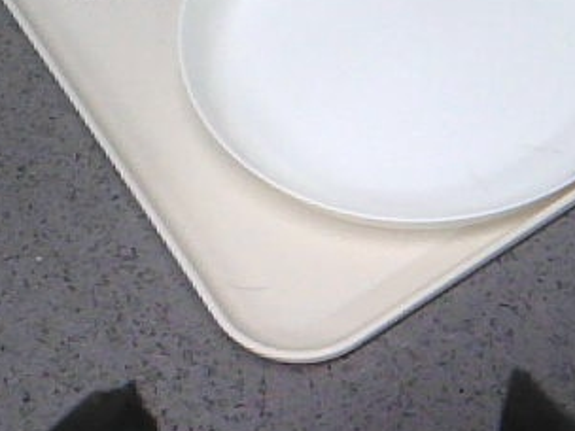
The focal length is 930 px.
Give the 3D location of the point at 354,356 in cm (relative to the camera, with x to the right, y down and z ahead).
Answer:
(2.2, 4.7, 30.8)

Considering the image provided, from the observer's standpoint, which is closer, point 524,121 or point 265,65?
point 524,121

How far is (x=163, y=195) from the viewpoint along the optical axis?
1.131 feet

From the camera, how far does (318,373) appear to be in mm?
306

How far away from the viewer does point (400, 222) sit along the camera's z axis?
1.025ft

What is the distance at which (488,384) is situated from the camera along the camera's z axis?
29.7 cm

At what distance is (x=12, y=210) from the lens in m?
0.35

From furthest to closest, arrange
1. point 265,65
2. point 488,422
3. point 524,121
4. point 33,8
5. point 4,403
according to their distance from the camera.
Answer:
point 33,8 > point 265,65 > point 524,121 > point 4,403 > point 488,422

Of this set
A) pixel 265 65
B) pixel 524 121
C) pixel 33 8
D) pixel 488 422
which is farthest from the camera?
pixel 33 8

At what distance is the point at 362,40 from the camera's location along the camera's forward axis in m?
0.37

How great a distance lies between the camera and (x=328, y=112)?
1.159 ft

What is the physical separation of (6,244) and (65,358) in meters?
0.05

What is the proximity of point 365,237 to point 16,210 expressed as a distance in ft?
0.43

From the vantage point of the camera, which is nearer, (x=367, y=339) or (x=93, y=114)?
(x=367, y=339)

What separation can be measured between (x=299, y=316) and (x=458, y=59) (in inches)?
4.81

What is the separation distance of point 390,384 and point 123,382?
0.292 feet

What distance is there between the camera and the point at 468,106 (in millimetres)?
348

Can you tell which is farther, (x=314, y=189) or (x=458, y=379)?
(x=314, y=189)

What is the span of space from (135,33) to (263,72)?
6.0 cm

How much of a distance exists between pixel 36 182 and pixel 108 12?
0.08 m

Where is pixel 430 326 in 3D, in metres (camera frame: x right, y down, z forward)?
(0.048, 0.037, 0.310)

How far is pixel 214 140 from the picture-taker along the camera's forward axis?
13.95 inches

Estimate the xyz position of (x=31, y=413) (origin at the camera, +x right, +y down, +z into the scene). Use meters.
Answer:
(-0.085, 0.066, 0.310)
